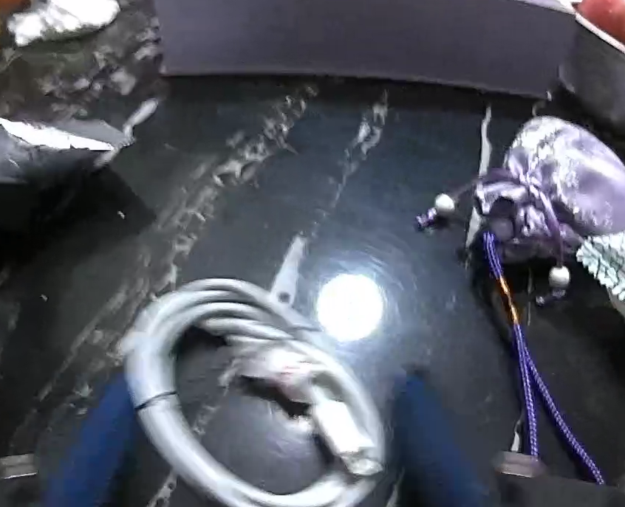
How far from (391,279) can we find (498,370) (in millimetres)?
46

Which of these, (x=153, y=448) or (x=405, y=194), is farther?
(x=405, y=194)

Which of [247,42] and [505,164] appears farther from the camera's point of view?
[247,42]

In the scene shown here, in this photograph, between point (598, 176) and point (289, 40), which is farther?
point (289, 40)

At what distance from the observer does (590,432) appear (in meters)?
0.118

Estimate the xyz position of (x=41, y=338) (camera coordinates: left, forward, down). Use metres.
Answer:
(0.085, 0.125, 0.028)

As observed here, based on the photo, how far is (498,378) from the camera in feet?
0.424

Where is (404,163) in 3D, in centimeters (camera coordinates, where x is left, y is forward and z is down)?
(-3.9, 18.5, -3.7)

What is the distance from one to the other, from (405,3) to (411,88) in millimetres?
46

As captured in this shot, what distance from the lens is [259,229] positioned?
158mm

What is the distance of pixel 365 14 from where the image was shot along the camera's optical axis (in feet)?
0.647

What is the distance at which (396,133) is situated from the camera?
0.197 meters

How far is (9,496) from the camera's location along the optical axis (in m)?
0.058

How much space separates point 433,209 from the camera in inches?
6.58

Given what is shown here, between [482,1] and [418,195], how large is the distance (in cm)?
11.2

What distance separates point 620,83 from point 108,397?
0.866 feet

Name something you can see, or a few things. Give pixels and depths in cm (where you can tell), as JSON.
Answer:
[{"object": "purple satin pouch", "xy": [557, 190], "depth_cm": 13.8}, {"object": "coiled white cable", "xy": [247, 411]}, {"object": "black marble table", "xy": [276, 160], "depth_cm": 18.1}]

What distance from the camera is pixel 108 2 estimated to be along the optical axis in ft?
0.850
